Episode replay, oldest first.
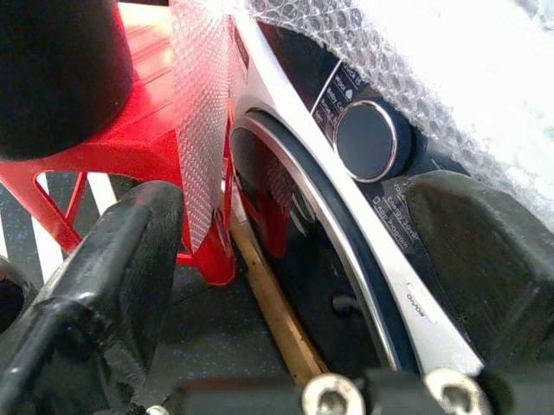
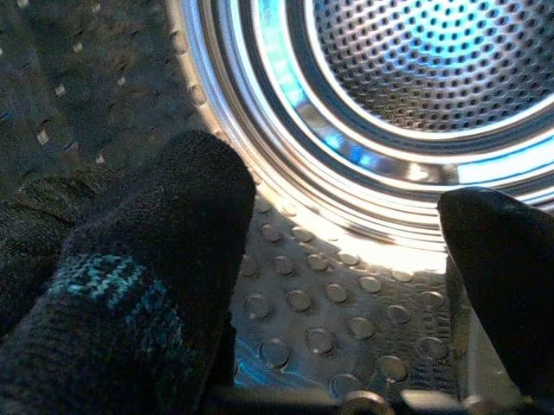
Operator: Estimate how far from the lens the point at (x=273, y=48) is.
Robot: 449 millimeters.
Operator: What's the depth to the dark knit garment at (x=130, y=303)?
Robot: 56 millimeters.
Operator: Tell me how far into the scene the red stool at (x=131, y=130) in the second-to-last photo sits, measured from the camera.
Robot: 374 millimeters.
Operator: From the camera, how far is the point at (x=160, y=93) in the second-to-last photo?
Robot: 404 millimeters.
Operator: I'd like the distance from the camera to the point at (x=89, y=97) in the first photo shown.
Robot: 343 millimeters.
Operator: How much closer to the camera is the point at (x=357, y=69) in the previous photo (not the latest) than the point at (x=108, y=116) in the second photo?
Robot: 167 millimeters.
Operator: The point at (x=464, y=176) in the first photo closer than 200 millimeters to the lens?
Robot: Yes.
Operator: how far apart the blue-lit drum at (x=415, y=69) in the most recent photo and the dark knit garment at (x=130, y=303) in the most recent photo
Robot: 456 millimeters.
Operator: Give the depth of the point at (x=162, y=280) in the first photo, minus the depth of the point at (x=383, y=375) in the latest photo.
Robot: -188 millimeters.
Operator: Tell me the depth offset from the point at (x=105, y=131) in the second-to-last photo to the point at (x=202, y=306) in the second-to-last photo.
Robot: 326 millimeters.
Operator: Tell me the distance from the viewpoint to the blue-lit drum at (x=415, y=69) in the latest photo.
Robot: 428 millimeters.
